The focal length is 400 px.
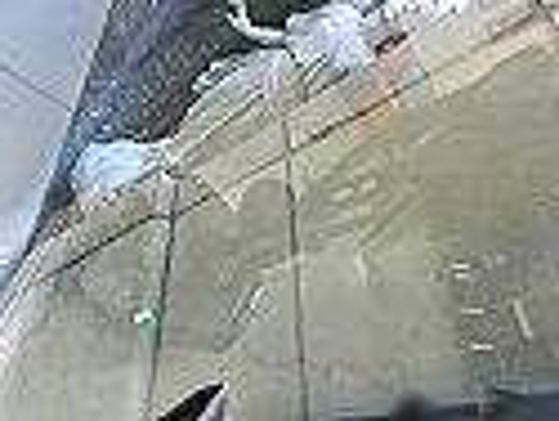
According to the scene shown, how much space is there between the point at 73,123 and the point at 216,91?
766 millimetres

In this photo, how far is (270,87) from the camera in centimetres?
96.0

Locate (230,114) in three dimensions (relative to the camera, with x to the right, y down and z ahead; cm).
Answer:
(-12.5, -24.8, 104.7)

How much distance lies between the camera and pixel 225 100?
106.4cm

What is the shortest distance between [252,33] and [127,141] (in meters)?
0.660

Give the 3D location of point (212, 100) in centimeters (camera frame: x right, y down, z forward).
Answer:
(-18.1, -29.8, 110.8)

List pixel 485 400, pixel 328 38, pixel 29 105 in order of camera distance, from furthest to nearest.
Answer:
1. pixel 29 105
2. pixel 328 38
3. pixel 485 400

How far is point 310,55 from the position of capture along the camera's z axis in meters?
0.900

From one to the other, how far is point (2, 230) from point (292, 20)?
1064 millimetres

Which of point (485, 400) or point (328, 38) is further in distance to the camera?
point (328, 38)

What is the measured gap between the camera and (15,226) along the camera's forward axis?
128.6 centimetres

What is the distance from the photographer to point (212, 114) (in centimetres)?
109.4

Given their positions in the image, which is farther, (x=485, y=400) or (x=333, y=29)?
(x=333, y=29)

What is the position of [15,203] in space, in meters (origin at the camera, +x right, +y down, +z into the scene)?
(-0.842, -0.022, 1.335)

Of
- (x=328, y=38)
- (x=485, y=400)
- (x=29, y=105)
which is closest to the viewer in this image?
(x=485, y=400)

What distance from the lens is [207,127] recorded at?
3.604 ft

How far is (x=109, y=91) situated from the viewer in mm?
1612

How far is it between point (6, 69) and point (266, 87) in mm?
1077

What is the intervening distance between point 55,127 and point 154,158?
1.614 ft

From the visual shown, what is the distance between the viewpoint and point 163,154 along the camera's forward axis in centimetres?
128.8

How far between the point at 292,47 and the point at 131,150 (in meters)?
0.742

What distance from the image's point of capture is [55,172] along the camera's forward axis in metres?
1.469
